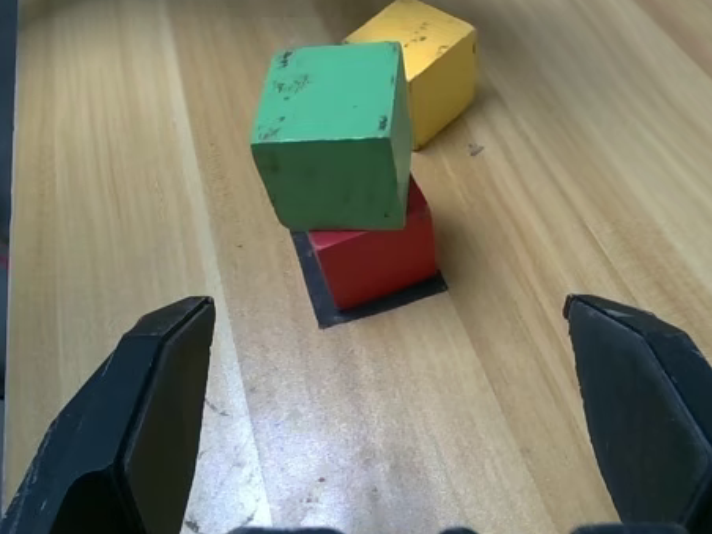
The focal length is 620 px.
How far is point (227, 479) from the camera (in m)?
0.200
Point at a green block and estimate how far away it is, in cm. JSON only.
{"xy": [330, 133], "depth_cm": 17.0}
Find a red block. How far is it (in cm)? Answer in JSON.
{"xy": [372, 255], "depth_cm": 21.0}
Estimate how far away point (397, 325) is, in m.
0.219
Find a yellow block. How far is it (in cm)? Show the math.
Pixel: (427, 62)
Edge pixels: (391, 4), (460, 113)
Size in the image = √((460 - 391)² + (113 - 4)²) = 129 px
Actual size ≈ 5.4 cm
Distance from the camera = focal length × actual size / size in the image = 620 × 5.4 / 129 = 26.0 cm
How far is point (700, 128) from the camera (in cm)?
24.3
